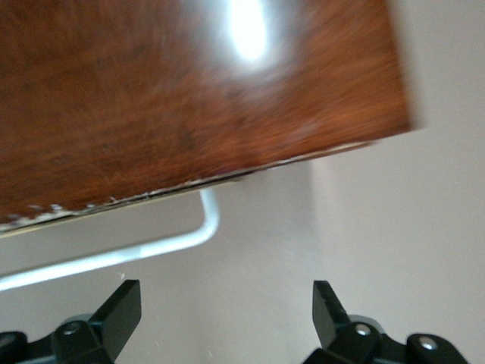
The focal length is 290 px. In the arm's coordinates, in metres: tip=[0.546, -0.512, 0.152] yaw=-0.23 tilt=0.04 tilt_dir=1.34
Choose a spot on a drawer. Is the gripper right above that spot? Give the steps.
Drawer: at (190, 92)
Where the gripper would land: (235, 234)
Gap right in the picture: about -0.008 m
Gap up in the picture: about 0.099 m
Picture right, in the arm's axes = (cos(yaw), sin(yaw)) = (cos(-0.23), sin(-0.23)) = (0.974, -0.228)
Picture up, in the arm's axes = (-sin(yaw), cos(yaw)) = (0.228, 0.974)
Move = gap right * picture right + gap up * picture up = -0.008 * (0.974, -0.228) + 0.099 * (0.228, 0.974) = (0.015, 0.098) m
Target = tip + move = (0.546, -0.512) + (0.015, 0.098) = (0.561, -0.414) m
Distance to move = sqrt(0.015^2 + 0.098^2) = 0.099 m
Lined up (within 0.02 m)? 0.099 >= 0.02, so no
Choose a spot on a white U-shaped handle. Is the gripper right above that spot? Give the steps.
White U-shaped handle: at (151, 246)
Where the gripper would land: (235, 234)
Gap right in the picture: about -0.095 m
Gap up in the picture: about -0.012 m
Picture right, in the arm's axes = (cos(yaw), sin(yaw)) = (cos(-0.23), sin(-0.23)) = (0.974, -0.228)
Picture up, in the arm's axes = (-sin(yaw), cos(yaw)) = (0.228, 0.974)
Move = gap right * picture right + gap up * picture up = -0.095 * (0.974, -0.228) + (-0.012) * (0.228, 0.974) = (-0.095, 0.010) m
Target = tip + move = (0.546, -0.512) + (-0.095, 0.010) = (0.451, -0.502) m
Distance to move = sqrt((-0.095)^2 + 0.010^2) = 0.096 m
Lined up (within 0.02 m)? 0.096 >= 0.02, so no
